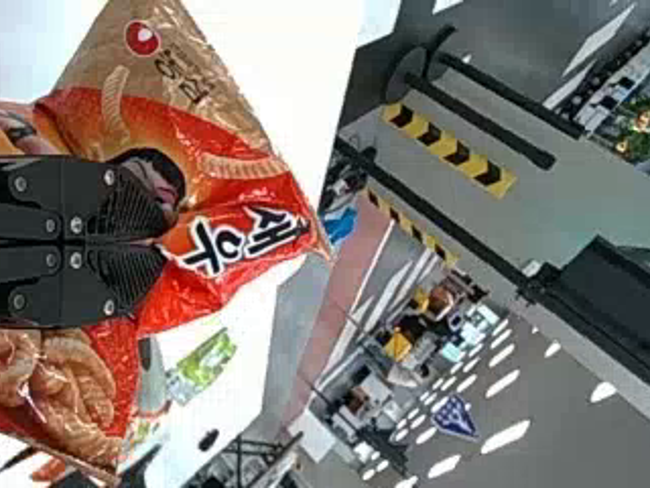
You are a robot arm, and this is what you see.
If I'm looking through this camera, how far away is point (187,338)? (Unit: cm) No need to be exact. 65 cm.
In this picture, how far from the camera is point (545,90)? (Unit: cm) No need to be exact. The depth is 588 cm.
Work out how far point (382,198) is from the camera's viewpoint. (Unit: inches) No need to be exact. Estimated at 113 in.
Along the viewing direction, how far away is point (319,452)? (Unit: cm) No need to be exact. About 909 cm from the camera.
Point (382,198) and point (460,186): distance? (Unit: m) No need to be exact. The distance is about 0.59 m.
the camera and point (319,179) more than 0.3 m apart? yes
